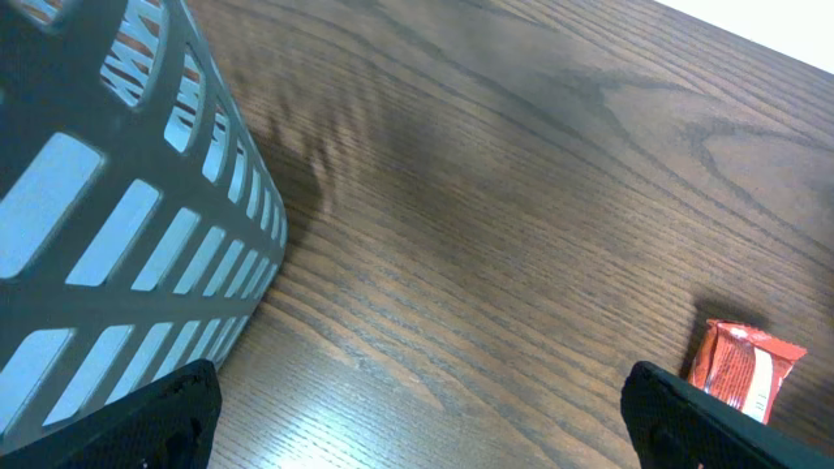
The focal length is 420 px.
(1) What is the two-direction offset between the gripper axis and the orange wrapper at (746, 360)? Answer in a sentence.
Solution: It's 19.1 centimeters to the right and 10.0 centimeters down in the gripper's frame.
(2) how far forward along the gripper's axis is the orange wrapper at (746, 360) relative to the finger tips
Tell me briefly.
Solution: About 11.7 centimeters.
